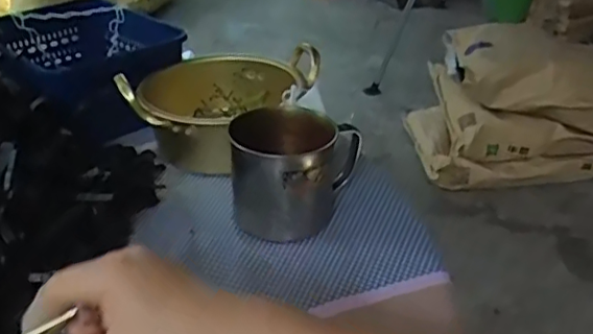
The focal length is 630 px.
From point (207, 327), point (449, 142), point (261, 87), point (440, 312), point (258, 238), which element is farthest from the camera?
point (449, 142)

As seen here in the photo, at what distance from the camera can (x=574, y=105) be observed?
2005 mm

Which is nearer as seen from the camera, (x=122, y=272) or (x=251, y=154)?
(x=122, y=272)

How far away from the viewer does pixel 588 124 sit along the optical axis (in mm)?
2122

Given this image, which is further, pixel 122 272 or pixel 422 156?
pixel 422 156

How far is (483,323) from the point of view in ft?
5.307

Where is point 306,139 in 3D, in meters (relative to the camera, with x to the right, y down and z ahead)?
(0.009, -0.025, 0.574)

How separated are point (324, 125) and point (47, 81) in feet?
1.043

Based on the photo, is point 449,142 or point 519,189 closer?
point 519,189

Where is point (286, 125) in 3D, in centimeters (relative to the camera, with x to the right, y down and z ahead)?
(-0.9, -3.8, 57.5)

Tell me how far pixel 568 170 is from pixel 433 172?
1.436 ft

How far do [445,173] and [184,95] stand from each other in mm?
1500

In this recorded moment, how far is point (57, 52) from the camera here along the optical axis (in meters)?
0.885

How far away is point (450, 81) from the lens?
2.282m

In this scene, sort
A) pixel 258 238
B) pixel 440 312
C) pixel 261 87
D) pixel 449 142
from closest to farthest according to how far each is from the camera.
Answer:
pixel 440 312, pixel 258 238, pixel 261 87, pixel 449 142

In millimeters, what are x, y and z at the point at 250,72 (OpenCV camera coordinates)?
(-55, -112, 748)

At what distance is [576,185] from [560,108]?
0.259 metres

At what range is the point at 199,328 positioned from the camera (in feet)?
1.086

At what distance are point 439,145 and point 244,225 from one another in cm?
182.0

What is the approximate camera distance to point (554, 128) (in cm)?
216.0

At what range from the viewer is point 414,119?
2394 mm

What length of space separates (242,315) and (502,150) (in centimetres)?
191.0

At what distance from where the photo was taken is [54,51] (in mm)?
881
